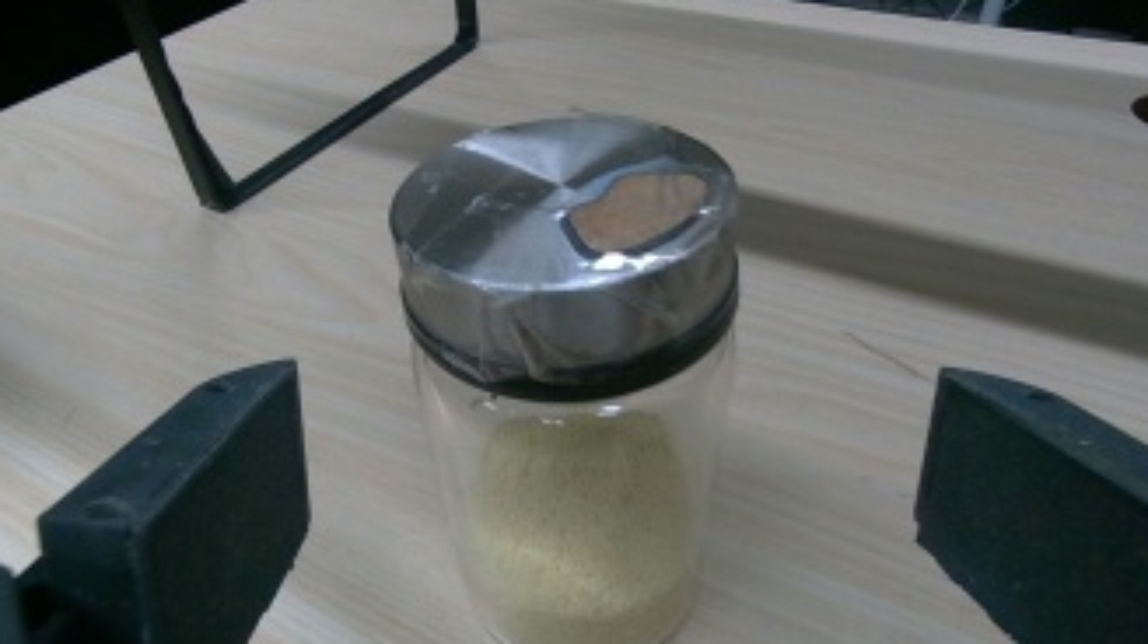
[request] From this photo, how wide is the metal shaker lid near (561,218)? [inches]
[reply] About 1.9 in across.
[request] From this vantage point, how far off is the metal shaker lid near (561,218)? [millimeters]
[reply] 110 mm.
